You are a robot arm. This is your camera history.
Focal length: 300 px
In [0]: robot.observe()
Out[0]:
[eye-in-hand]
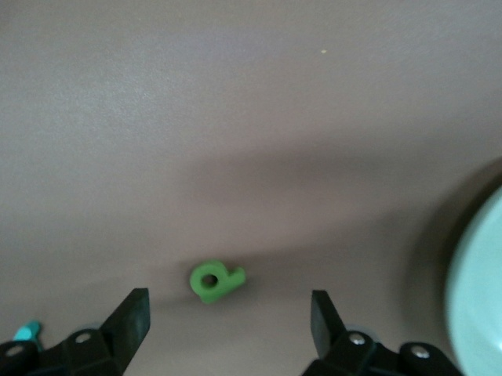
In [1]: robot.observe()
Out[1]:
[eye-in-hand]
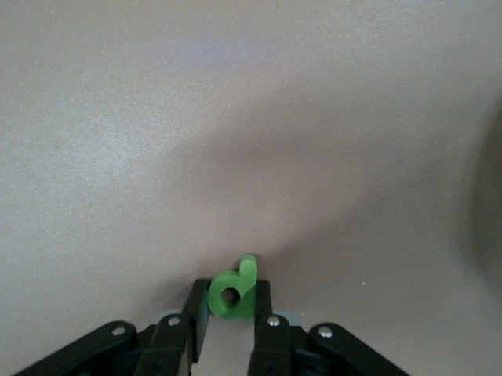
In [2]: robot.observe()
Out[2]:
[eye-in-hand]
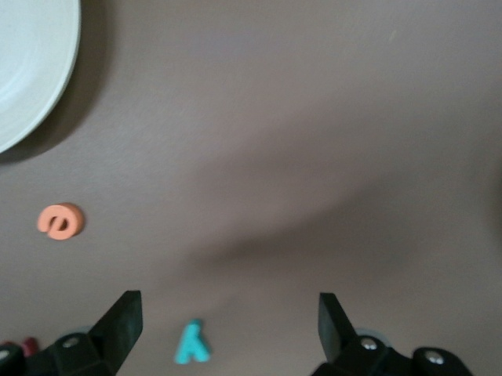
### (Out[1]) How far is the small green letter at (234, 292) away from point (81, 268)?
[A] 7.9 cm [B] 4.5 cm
A

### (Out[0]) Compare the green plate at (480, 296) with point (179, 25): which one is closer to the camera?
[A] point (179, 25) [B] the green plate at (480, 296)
A

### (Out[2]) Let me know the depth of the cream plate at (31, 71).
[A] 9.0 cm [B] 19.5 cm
B

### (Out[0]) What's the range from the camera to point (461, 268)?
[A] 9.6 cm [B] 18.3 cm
B

